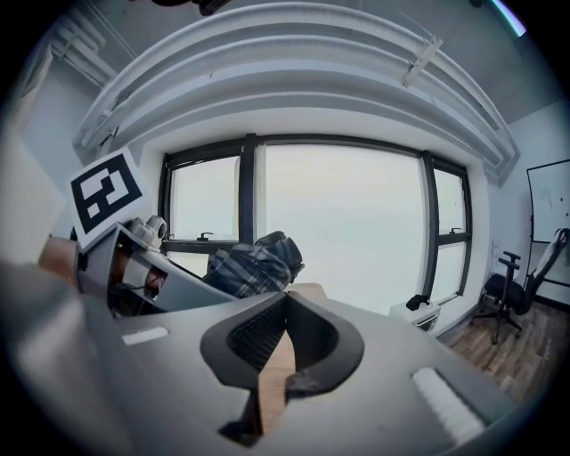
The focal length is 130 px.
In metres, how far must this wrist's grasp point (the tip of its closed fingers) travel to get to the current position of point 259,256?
0.044

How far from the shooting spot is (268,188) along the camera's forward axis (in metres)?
1.022

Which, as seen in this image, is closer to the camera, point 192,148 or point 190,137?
point 190,137

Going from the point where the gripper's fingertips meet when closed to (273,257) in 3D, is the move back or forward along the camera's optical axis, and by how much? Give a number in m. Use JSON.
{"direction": "forward", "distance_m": 0.037}

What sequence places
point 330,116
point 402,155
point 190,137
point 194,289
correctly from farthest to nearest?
point 402,155, point 190,137, point 330,116, point 194,289

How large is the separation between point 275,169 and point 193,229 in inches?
34.63

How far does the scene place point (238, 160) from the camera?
99.5 centimetres

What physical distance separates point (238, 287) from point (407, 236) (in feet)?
4.564

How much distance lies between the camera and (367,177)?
97.5 cm

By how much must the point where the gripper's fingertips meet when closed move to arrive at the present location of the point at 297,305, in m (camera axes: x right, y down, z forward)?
(0.015, 0.006, -0.015)

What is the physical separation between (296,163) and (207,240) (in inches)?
38.03

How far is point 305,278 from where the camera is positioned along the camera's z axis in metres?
1.011

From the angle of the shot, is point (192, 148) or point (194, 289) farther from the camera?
point (192, 148)

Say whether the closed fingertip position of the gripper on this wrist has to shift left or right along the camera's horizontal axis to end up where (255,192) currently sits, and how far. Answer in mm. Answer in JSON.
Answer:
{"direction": "left", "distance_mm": 228}

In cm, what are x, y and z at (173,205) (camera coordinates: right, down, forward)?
(-109.2, -19.6, 106.3)

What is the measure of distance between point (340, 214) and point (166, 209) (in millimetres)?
1565

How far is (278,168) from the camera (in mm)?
1015

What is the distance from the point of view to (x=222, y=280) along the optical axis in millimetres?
119

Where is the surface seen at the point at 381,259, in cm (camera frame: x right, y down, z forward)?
(79.2, 28.4, 97.0)

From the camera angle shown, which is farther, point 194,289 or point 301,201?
point 301,201

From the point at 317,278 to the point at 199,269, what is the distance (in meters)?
1.002

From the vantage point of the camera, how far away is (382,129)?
760mm

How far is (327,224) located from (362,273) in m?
0.510

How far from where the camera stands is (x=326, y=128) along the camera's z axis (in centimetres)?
86.5

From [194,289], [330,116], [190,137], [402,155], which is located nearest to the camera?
[194,289]

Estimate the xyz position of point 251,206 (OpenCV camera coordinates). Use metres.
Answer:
(-0.251, -0.139, 0.937)

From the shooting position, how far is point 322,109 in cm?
67.2
